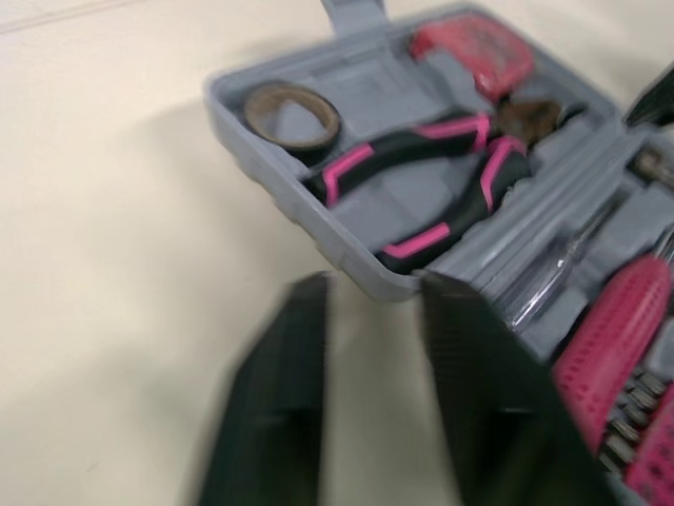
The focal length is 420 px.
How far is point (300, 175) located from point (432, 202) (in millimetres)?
53

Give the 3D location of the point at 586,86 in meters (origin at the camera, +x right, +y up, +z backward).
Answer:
(0.139, 0.091, -0.228)

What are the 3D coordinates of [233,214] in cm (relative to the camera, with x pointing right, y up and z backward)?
(-3.8, 1.3, -15.0)

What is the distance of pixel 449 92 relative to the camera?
0.202 meters

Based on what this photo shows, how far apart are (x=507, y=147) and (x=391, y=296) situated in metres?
0.093

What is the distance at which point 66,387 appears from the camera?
10.8 centimetres

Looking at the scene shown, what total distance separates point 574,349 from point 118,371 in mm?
143

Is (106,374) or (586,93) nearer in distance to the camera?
(106,374)

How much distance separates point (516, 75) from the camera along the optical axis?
21.8 cm

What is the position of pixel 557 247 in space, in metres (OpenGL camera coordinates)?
(0.087, 0.001, -0.163)

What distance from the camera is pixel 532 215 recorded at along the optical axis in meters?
0.160

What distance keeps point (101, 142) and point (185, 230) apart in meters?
0.055

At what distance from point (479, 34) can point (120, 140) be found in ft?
0.626

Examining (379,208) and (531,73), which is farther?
(531,73)

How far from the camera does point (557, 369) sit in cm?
13.4

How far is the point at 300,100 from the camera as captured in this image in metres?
0.181

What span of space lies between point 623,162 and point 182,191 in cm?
19.8

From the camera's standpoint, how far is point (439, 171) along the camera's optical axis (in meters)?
0.174

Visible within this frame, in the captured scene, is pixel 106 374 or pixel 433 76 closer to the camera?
pixel 106 374

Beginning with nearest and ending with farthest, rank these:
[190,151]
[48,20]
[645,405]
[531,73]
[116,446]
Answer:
[116,446]
[645,405]
[190,151]
[48,20]
[531,73]

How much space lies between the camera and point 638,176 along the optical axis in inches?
7.62

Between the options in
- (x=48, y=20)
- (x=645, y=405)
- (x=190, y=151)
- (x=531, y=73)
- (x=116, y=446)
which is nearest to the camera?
(x=116, y=446)

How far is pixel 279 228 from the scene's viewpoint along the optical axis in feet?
0.491
